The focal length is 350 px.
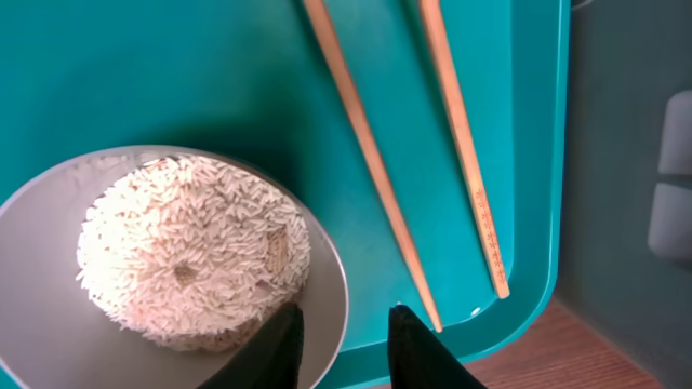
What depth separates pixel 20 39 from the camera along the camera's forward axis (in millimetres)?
128

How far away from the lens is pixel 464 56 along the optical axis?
0.15 m

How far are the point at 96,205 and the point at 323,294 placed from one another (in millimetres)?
99

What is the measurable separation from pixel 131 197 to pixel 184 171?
2.3 centimetres

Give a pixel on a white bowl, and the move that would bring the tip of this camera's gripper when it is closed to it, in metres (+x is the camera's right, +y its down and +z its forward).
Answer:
(44,323), offset (-0.111, 0.014, 0.033)

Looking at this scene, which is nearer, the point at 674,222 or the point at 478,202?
the point at 674,222

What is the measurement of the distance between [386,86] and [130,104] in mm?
104

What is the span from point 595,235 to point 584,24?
9.0 cm

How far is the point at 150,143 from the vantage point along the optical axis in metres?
0.14

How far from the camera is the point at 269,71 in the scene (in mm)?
141

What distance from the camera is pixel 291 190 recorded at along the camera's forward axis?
0.521ft

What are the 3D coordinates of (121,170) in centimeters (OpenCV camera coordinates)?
(-8.9, -1.0, 13.7)

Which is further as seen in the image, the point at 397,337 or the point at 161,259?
the point at 161,259

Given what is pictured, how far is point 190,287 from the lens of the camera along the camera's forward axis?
0.15m

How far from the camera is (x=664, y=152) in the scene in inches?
4.72

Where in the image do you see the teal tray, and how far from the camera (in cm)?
[162,75], 13.7 cm

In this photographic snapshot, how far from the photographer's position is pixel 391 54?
0.14 meters

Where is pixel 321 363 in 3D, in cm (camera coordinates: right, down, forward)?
(-1.0, 6.6, 13.7)

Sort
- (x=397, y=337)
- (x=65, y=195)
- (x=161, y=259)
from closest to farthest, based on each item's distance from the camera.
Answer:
(x=397, y=337) → (x=65, y=195) → (x=161, y=259)
